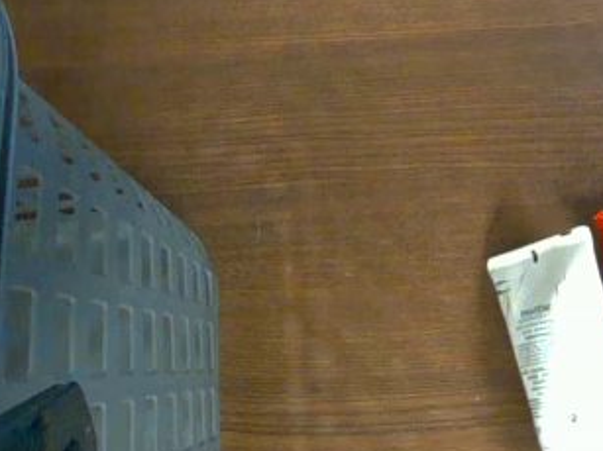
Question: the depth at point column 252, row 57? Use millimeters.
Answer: I'd say 478 mm.

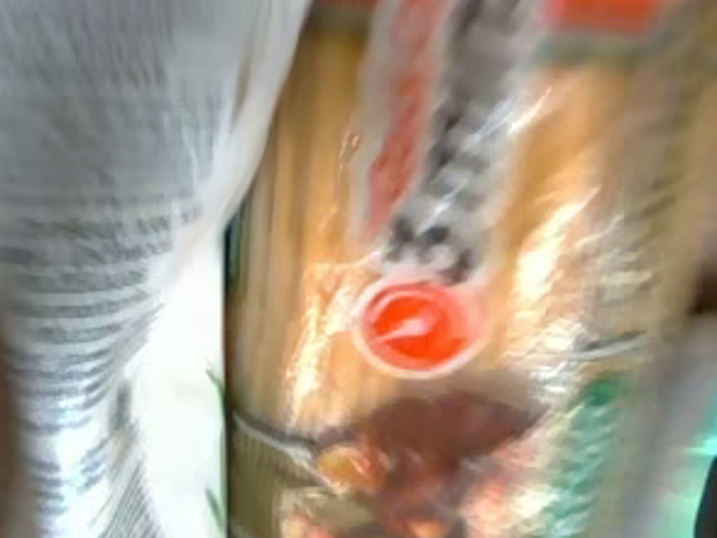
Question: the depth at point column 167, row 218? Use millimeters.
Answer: I'd say 113 mm.

